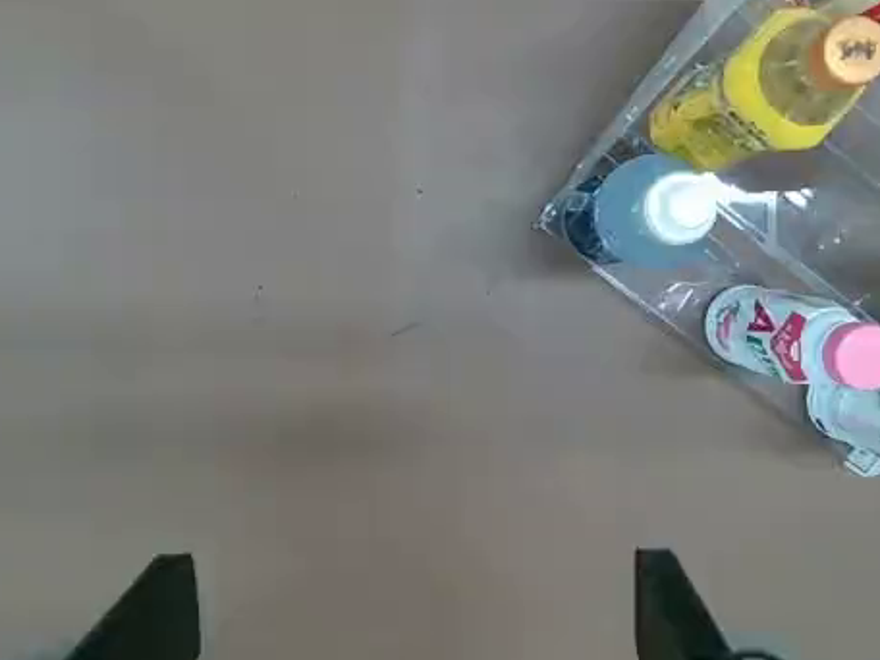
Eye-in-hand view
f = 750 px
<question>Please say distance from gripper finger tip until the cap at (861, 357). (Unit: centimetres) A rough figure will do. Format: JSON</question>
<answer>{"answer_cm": 37}</answer>
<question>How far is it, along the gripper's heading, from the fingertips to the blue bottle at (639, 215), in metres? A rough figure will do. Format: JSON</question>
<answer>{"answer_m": 0.27}</answer>
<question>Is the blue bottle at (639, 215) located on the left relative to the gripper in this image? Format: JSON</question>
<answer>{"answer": false}</answer>
